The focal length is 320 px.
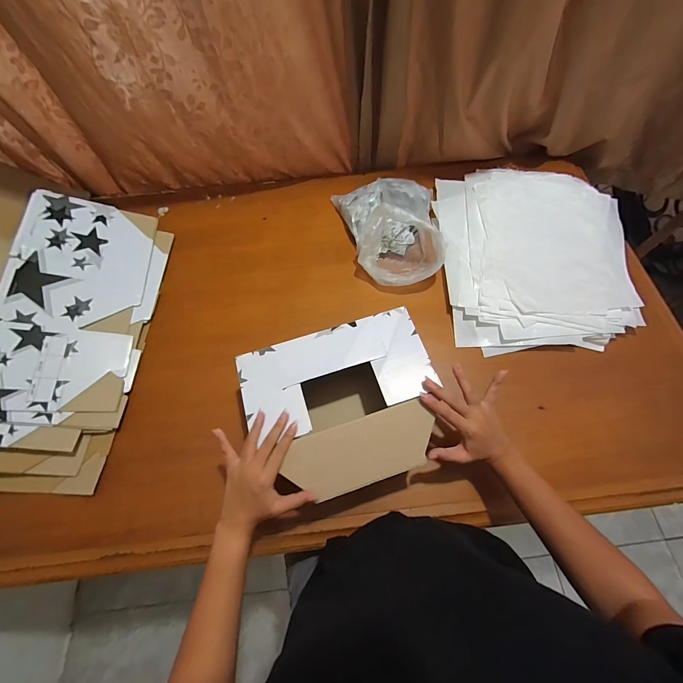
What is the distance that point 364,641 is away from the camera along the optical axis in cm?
41.3

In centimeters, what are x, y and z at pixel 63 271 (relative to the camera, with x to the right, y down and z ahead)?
(-50.2, -12.6, 57.5)

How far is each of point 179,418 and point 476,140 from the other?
32.77 inches

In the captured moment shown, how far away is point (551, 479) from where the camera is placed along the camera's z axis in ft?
1.58

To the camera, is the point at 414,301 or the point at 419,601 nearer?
the point at 419,601

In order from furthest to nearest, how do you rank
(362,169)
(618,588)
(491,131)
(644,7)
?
(362,169) → (491,131) → (644,7) → (618,588)

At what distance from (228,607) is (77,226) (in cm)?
68.7

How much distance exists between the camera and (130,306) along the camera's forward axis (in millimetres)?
609

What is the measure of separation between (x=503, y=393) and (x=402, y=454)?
240 mm

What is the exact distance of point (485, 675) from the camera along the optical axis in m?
0.37

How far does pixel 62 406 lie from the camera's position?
51.5cm

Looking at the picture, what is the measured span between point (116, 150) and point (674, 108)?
115.9 cm

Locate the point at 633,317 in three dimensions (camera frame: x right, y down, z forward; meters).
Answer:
(0.511, -0.041, 0.557)

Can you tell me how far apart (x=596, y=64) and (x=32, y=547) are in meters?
1.25

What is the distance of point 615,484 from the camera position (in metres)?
0.49

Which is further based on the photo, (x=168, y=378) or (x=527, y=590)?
(x=168, y=378)

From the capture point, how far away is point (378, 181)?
0.68 meters

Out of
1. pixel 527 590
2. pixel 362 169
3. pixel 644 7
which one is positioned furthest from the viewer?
pixel 362 169

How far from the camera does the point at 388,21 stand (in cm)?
51.4

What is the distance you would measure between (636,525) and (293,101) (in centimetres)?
160.4

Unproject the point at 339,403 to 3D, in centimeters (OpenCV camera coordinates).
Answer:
(-0.3, 10.5, 54.0)

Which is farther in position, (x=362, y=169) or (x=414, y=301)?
(x=362, y=169)

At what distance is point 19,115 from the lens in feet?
1.90
